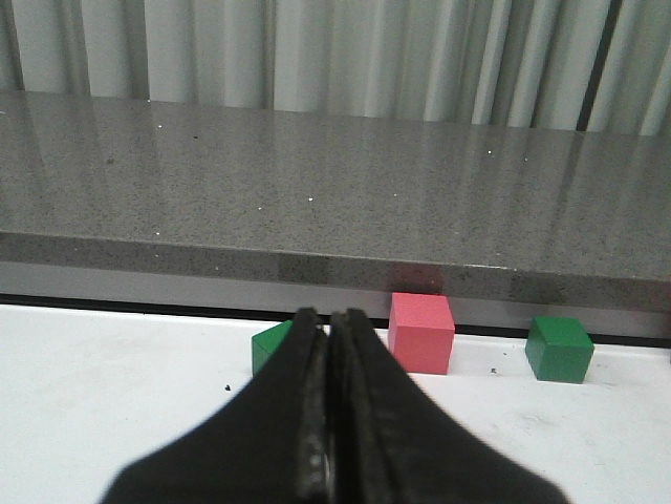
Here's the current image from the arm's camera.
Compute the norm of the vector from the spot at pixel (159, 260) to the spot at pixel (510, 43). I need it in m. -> About 0.847 metres, straight-line.
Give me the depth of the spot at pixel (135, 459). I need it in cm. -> I'd estimate 43.7 centimetres.
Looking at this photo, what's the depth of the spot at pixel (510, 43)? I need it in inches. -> 42.0 inches from the camera.
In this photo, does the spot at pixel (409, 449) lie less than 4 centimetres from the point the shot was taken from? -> No.
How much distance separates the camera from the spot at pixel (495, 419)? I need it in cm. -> The spot at pixel (495, 419) sits about 49.4 centimetres away.
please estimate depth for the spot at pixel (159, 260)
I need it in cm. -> Close to 58.4 centimetres.
